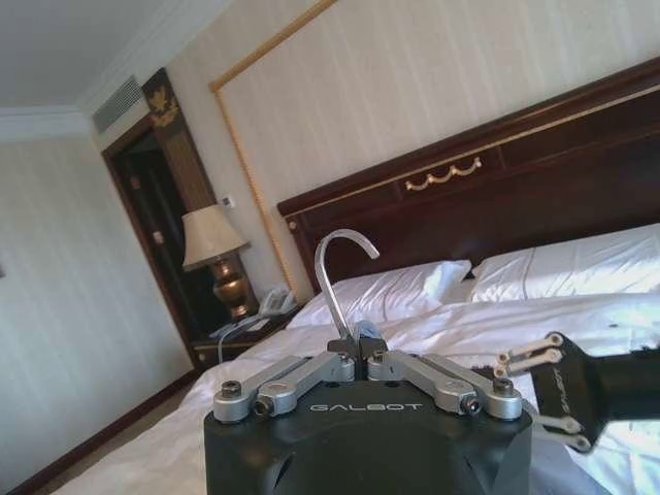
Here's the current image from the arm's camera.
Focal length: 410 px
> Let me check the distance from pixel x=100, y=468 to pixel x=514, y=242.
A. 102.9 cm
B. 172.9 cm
B
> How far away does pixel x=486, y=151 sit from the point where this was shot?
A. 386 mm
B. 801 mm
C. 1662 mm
C
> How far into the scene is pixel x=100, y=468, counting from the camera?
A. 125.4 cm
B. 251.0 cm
A
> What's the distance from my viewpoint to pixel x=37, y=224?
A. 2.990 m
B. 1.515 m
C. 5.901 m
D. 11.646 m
A
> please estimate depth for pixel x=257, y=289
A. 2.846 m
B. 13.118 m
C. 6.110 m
A
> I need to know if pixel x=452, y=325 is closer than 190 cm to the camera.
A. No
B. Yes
B
